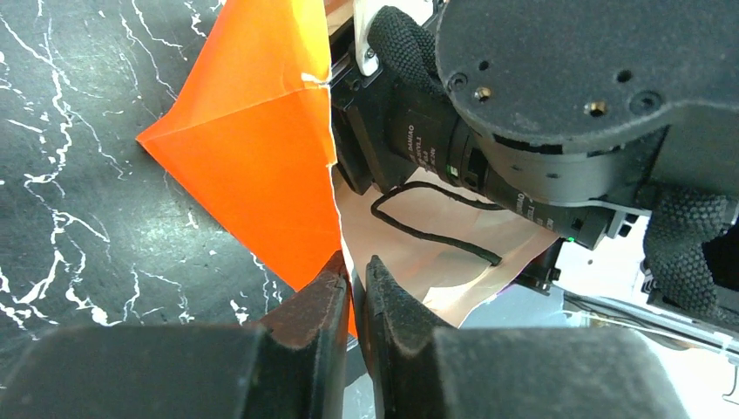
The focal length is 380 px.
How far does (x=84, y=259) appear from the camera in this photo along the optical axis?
0.29 metres

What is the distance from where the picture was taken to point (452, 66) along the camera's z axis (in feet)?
0.29

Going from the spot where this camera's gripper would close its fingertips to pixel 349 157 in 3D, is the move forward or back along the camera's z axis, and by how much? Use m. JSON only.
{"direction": "forward", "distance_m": 0.059}

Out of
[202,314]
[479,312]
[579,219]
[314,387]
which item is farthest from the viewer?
[479,312]

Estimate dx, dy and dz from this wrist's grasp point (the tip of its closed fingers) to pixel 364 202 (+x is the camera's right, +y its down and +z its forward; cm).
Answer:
(0.4, -2.4, 9.3)

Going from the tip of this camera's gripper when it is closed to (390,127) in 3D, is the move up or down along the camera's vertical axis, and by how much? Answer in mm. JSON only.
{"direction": "up", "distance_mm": 59}

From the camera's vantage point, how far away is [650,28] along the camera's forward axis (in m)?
0.07

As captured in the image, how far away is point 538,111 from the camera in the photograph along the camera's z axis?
78mm

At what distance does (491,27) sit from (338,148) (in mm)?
125

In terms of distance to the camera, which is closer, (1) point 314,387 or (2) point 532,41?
(1) point 314,387

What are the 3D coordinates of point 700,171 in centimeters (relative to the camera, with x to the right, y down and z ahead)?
(7.7, -0.9, 8.5)

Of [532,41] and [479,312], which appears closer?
[532,41]

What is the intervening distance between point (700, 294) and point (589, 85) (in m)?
0.08

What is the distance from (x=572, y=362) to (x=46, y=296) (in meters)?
0.36

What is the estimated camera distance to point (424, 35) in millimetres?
150

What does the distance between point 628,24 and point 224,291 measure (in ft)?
1.17

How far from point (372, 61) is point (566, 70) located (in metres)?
0.10

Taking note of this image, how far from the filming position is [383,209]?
9.17 inches

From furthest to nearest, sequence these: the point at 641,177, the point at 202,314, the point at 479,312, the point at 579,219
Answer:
1. the point at 479,312
2. the point at 202,314
3. the point at 579,219
4. the point at 641,177

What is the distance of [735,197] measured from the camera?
90mm

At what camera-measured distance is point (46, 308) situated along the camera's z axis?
278 mm

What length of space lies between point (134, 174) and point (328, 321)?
28.2 cm

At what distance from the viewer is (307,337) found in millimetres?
67

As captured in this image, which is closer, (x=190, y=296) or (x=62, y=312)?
(x=62, y=312)

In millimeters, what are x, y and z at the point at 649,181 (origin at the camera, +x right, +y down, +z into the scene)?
(77, -9, 100)

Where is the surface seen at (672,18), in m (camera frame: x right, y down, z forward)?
(0.056, -0.035, 0.067)

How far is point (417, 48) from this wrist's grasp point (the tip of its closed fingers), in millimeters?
87
